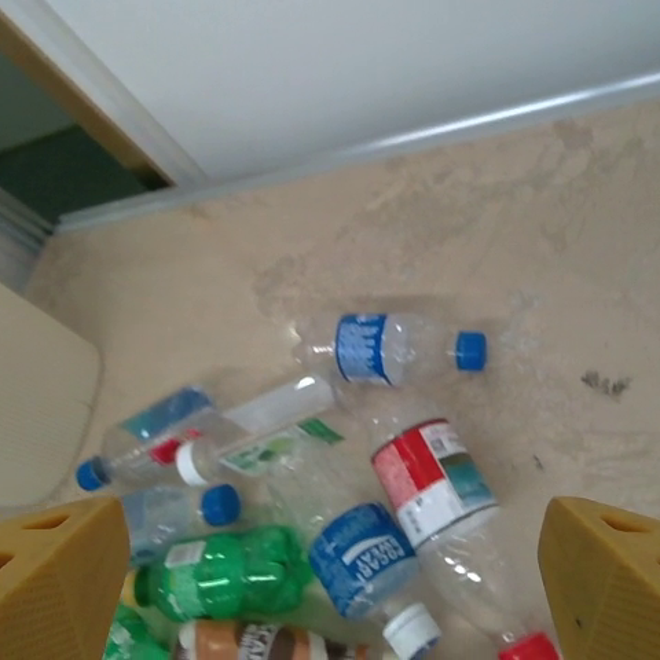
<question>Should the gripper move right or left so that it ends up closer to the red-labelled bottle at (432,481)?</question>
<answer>right</answer>
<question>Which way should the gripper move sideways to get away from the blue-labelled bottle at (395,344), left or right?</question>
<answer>left</answer>
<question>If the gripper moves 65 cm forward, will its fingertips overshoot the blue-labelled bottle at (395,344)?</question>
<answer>yes</answer>
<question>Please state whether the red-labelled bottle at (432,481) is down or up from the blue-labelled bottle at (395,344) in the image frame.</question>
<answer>down</answer>
